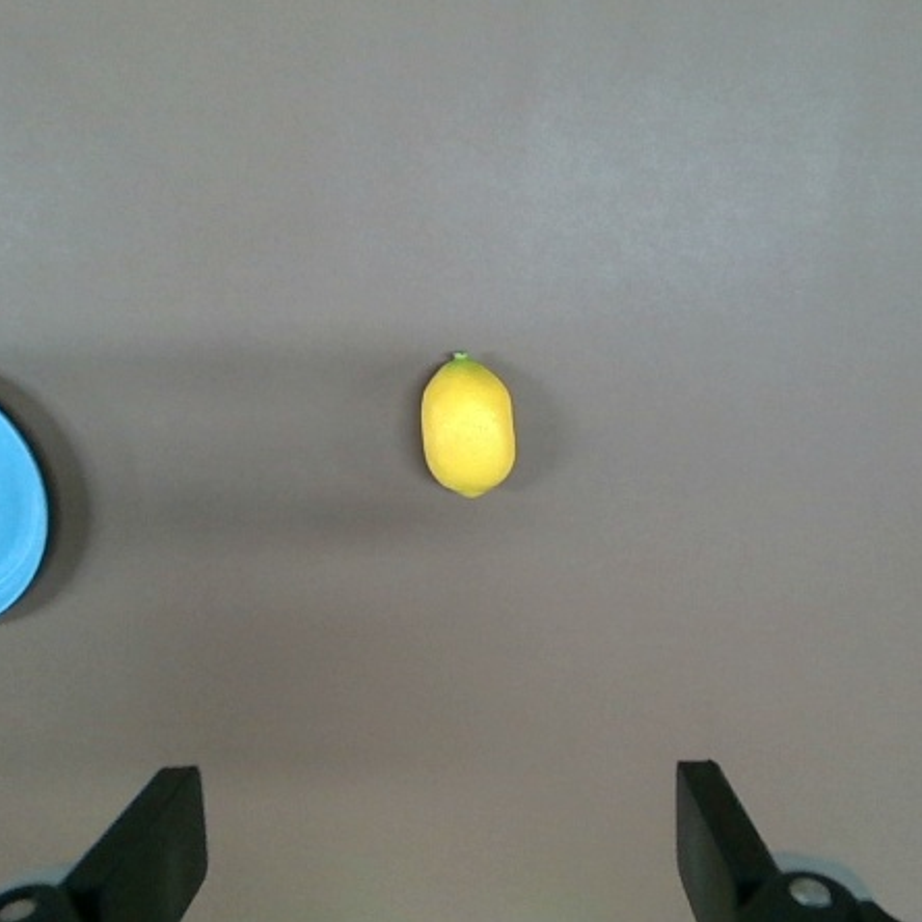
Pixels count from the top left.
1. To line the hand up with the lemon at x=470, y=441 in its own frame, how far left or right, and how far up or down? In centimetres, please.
Move 0.1 cm left and 4.5 cm up.
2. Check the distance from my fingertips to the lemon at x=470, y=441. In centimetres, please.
Distance is 34.6 cm.
